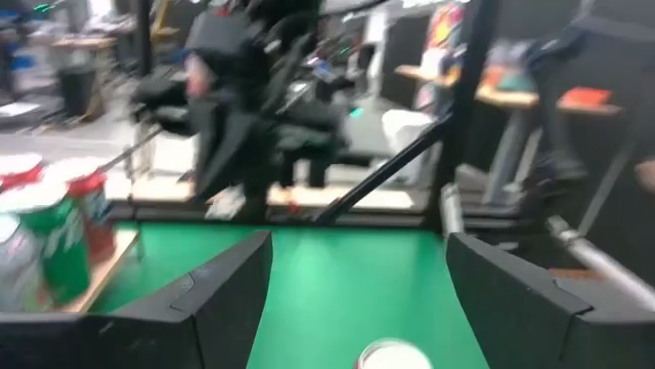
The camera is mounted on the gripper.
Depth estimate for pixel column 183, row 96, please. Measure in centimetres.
30.2 cm
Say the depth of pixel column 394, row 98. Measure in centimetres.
450.4 cm
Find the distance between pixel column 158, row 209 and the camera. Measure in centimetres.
61.9 cm
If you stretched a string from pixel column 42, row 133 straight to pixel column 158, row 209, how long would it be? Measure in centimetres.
352.7 cm
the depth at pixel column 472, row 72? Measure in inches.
21.8 in
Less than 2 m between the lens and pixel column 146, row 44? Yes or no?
yes
